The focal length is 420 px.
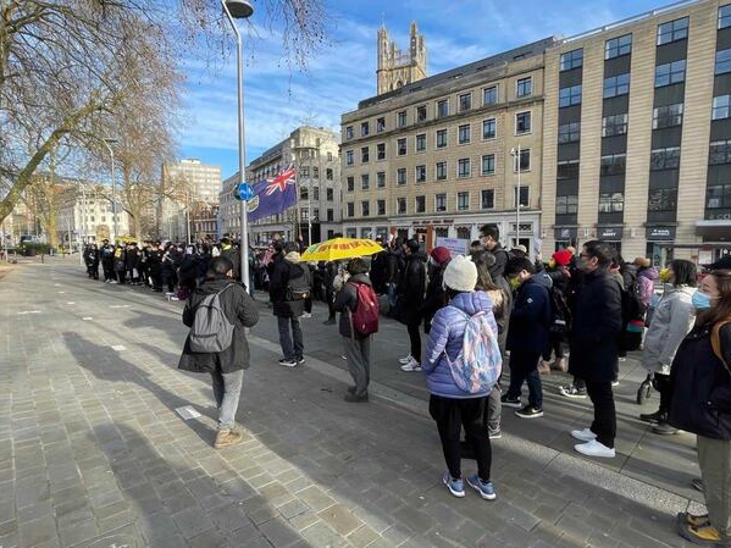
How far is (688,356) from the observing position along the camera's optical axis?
2732 millimetres

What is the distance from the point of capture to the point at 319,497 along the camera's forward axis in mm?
3110

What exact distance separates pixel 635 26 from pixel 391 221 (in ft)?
87.1

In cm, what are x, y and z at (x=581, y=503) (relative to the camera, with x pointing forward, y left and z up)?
(314, -158, -168)

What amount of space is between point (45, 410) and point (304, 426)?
291cm

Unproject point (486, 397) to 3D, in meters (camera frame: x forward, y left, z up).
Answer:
(3.03, -0.86, -0.88)

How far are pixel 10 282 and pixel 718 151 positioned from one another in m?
42.4

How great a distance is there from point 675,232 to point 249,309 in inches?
1431

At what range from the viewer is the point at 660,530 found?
9.39 feet

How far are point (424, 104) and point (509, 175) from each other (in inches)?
503

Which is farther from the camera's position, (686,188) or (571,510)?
(686,188)

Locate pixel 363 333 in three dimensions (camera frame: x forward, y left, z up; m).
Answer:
(4.85, 0.03, -0.69)

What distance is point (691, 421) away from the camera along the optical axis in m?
2.65

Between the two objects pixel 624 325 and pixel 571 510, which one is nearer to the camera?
pixel 571 510

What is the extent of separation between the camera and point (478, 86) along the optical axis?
40.0 m

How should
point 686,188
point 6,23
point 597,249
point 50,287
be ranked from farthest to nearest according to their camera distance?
point 686,188 > point 50,287 > point 6,23 > point 597,249

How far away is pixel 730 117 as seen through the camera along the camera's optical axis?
2949 centimetres

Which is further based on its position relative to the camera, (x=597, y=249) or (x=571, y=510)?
(x=597, y=249)

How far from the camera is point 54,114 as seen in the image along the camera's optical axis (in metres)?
10.7

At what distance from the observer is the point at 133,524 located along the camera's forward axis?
2736 mm

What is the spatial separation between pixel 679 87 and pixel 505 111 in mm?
12303

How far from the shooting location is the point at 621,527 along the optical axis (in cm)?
288

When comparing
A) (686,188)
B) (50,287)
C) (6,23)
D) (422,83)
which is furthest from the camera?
(422,83)
